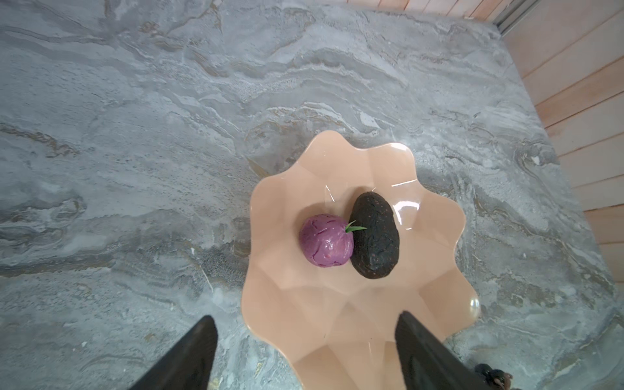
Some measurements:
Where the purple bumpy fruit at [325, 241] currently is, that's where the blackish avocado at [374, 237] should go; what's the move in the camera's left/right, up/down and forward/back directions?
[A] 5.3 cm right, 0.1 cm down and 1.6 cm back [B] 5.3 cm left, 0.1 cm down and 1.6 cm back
[B] 5.3 cm left, 0.1 cm down and 1.6 cm back

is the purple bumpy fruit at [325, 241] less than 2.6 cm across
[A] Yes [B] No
[B] No

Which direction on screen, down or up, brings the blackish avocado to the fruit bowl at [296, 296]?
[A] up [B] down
[B] down

